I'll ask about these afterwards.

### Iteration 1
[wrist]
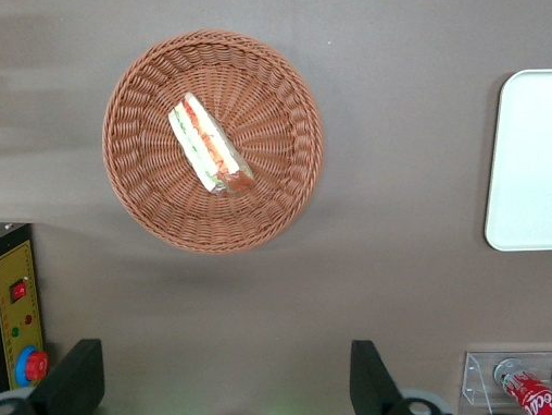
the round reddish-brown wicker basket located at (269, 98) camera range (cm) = 58.2
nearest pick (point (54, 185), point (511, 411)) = point (54, 185)
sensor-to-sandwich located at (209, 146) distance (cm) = 51.0

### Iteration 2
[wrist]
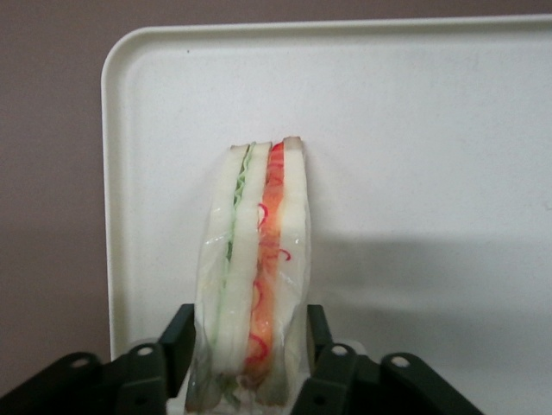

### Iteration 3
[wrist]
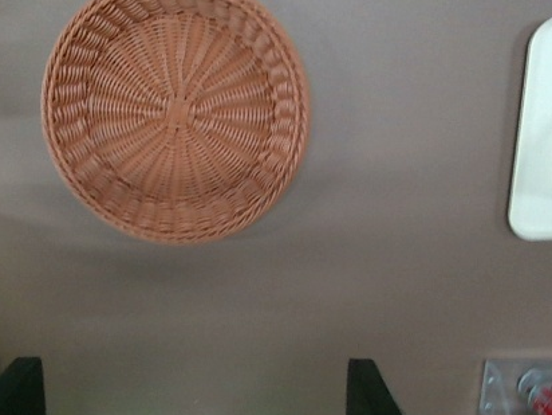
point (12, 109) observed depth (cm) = 59.5
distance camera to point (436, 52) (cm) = 61.3
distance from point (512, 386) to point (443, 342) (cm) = 12.3
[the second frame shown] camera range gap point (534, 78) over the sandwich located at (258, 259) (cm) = 5.1
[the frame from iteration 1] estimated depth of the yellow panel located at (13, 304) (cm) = 57.3
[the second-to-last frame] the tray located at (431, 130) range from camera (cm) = 20.7
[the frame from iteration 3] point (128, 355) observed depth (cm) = 69.4
